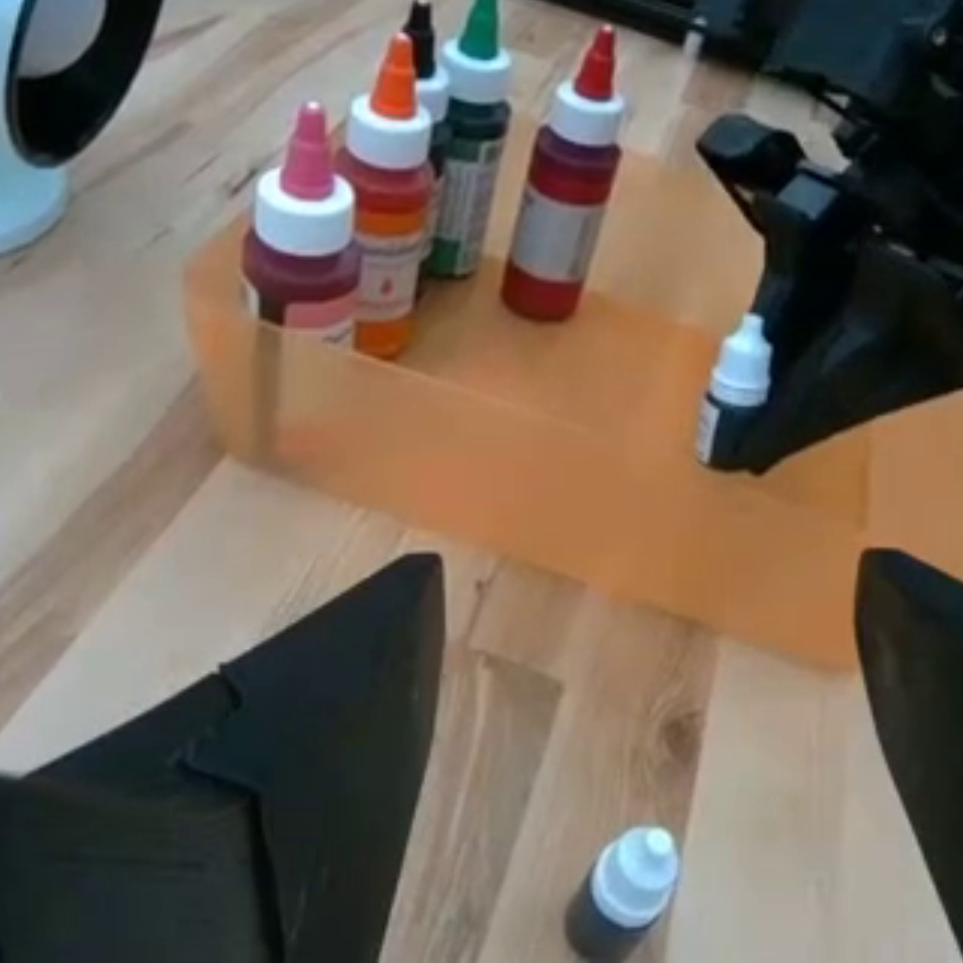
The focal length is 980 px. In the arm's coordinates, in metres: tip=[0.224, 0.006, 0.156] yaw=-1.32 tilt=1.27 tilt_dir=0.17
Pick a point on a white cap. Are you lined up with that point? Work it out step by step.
White cap: pixel (633, 877)
Spot straight below the gripper: below the picture
Gap right in the picture ~ 0.035 m
Gap up in the picture ~ 0.033 m
Picture right, in the arm's axes = (cos(yaw), sin(yaw)) = (cos(-1.32), sin(-1.32)) = (0.248, -0.969)
Picture up, in the arm's axes = (-sin(yaw), cos(yaw)) = (0.969, 0.248)
Move = gap right * picture right + gap up * picture up = 0.035 * (0.248, -0.969) + 0.033 * (0.969, 0.248) = (0.041, -0.026) m
Target = tip + move = (0.224, 0.006) + (0.041, -0.026) = (0.265, -0.020) m
Length of the move = sqrt(0.041**2 + (-0.026)**2) = 0.049 m
Lined up (within 0.02 m)? 0.049 >= 0.02, so no
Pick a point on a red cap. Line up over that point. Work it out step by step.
Red cap: pixel (305, 164)
Spot straight below the gripper: below the picture
Gap right in the picture ~ -0.075 m
Gap up in the picture ~ 0.178 m
Picture right, in the arm's axes = (cos(yaw), sin(yaw)) = (cos(-1.32), sin(-1.32)) = (0.248, -0.969)
Picture up, in the arm's axes = (-sin(yaw), cos(yaw)) = (0.969, 0.248)
Move = gap right * picture right + gap up * picture up = -0.075 * (0.248, -0.969) + 0.178 * (0.969, 0.248) = (0.154, 0.117) m
Target = tip + move = (0.224, 0.006) + (0.154, 0.117) = (0.378, 0.123) m
Length of the move = sqrt(0.154**2 + 0.117**2) = 0.193 m
Lined up before moving (within 0.02 m)? 0.193 >= 0.02, so no
